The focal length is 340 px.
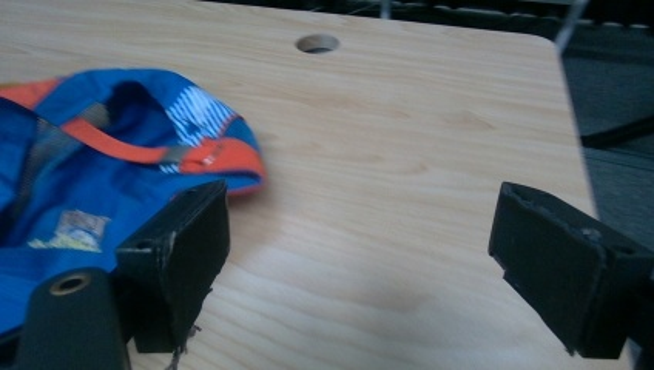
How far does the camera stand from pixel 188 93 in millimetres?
246

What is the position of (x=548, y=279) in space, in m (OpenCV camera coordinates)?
(0.050, 0.021, 0.074)

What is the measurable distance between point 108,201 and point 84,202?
1.7cm

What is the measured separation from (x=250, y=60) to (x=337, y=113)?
0.436ft

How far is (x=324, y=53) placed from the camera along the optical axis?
36.3cm

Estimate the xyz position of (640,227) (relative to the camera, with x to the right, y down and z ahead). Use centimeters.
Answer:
(82.7, 11.3, 87.6)

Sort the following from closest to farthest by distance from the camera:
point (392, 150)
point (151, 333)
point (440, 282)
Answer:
point (151, 333), point (440, 282), point (392, 150)

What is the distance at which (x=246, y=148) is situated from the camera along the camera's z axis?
0.216 metres

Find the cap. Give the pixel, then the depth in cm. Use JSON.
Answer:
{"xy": [70, 201], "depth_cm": 22.1}

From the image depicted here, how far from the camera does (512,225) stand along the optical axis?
0.085 m

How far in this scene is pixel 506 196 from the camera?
0.283 feet

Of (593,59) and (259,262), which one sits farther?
(593,59)

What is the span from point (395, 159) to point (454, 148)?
47 mm

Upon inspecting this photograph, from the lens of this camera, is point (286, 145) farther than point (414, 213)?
Yes

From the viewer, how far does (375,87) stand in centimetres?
31.5

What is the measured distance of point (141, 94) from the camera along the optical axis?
10.19 inches

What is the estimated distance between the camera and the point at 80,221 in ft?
0.698

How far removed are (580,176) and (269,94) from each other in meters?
0.255
